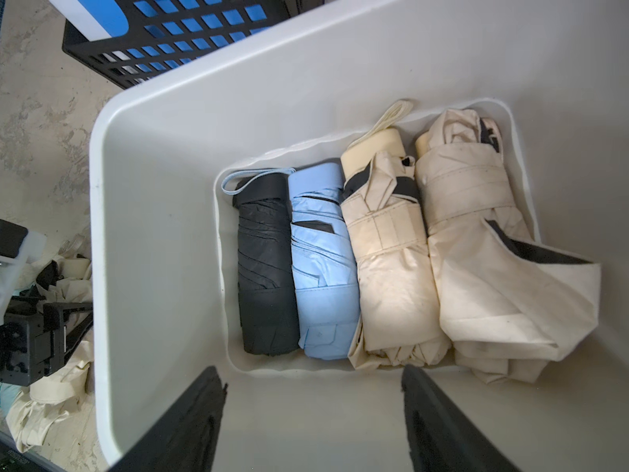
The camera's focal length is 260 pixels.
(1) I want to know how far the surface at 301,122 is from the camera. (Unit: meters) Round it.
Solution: ~0.20 meters
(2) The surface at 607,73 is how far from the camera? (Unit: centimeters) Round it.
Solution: ~12 centimeters
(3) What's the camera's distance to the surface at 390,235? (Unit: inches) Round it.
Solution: ~8 inches
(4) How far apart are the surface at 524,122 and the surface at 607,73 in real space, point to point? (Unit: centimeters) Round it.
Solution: ~6 centimeters
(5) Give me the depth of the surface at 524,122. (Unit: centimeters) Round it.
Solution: ~18 centimeters
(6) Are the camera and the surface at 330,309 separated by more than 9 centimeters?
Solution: yes
